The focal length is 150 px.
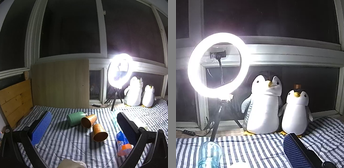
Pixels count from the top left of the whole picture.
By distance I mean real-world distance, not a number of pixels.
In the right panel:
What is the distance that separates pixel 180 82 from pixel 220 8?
44.1 centimetres

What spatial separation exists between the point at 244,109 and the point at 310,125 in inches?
14.06

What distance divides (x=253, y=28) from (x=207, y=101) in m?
0.445

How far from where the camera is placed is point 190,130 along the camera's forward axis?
66.7 centimetres

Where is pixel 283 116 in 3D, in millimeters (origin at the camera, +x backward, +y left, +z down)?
(-677, -117, 151)

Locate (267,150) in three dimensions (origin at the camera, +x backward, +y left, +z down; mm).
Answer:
(-533, -40, 260)

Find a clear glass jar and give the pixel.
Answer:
[209, 158]

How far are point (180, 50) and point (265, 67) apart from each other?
1.413ft

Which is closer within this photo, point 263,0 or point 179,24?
point 179,24

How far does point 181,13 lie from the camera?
1.903 ft

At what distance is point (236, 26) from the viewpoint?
0.694 meters

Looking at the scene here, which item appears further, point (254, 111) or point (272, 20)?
point (272, 20)

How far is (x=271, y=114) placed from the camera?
2.196 feet

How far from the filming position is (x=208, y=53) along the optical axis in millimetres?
615

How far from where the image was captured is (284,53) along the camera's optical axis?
2.357 ft

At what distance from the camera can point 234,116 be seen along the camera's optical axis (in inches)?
29.76

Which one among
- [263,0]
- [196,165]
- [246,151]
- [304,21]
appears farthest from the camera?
[304,21]

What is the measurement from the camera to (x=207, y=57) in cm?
62.0
